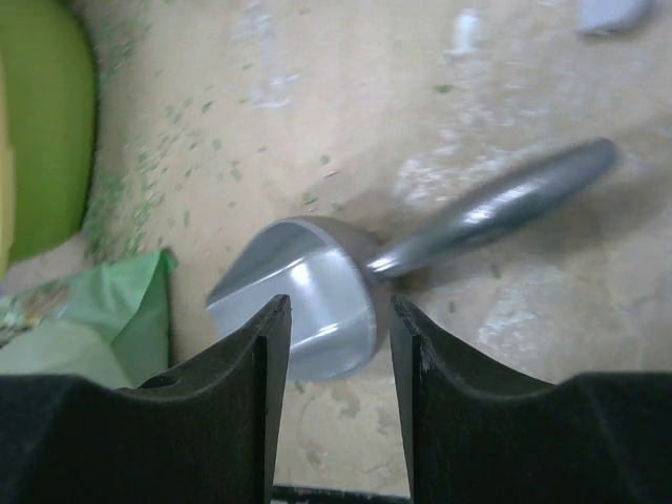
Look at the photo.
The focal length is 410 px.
1. Rotating the image by a full turn, which half holds the pale-green litter bag at pixel (89,303), left or right?
Left
2. If you guide a person facing the camera toward the pale-green litter bag at pixel (89,303) by clock directions, with 12 straight ahead, is it closer to 3 o'clock or 9 o'clock?
3 o'clock
